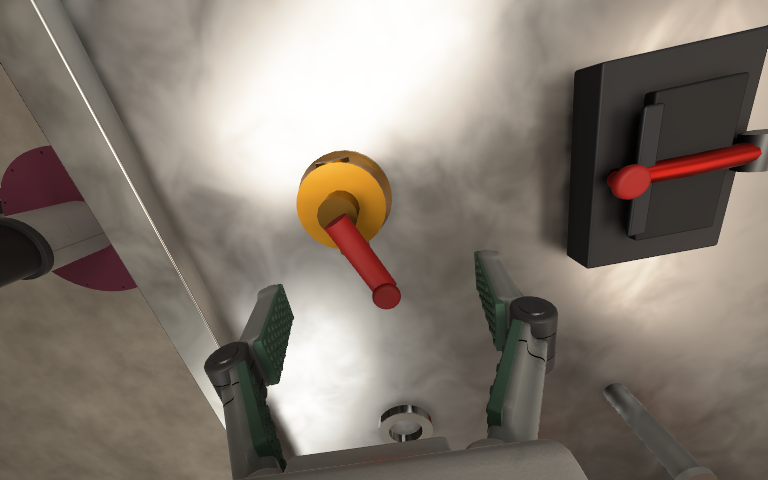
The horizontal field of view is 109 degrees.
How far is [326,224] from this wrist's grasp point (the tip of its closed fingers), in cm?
6.6

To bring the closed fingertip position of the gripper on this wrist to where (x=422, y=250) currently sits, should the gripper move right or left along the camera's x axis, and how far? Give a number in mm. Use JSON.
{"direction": "right", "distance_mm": 39}

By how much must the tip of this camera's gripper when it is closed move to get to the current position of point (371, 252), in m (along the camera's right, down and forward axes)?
(-0.006, -0.020, 0.032)

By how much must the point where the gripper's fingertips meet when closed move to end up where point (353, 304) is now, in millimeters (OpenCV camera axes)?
(-30, 38, 133)

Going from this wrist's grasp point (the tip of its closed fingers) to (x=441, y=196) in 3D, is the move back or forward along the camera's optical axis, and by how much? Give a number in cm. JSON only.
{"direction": "forward", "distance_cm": 9.3}

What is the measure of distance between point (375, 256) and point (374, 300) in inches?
1.20

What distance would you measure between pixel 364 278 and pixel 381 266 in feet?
0.047

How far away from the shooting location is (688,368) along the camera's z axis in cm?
33.0

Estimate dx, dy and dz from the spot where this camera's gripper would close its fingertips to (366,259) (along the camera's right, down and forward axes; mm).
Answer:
(-10, -16, 28)

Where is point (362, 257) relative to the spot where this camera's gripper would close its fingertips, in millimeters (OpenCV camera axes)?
(-12, -17, 27)

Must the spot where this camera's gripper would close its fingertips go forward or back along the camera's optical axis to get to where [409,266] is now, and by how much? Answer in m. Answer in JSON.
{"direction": "forward", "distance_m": 0.118}

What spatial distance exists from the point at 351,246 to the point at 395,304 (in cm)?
5.1

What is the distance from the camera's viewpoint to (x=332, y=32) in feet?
0.665

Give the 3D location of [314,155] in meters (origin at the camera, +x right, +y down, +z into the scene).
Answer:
(-0.058, -0.071, 0.234)

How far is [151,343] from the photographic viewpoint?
4.437 ft

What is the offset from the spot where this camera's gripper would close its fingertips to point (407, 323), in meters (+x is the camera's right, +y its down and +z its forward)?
(0.027, 0.061, 0.143)

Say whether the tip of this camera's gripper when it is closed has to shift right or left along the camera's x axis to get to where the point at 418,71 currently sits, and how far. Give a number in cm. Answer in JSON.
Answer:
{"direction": "right", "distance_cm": 2.8}

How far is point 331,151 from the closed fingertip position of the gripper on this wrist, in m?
0.135

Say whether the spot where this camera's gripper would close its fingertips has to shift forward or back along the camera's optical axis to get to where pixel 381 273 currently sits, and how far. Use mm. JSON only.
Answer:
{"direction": "forward", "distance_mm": 34}

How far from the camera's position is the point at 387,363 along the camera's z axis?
0.319 meters
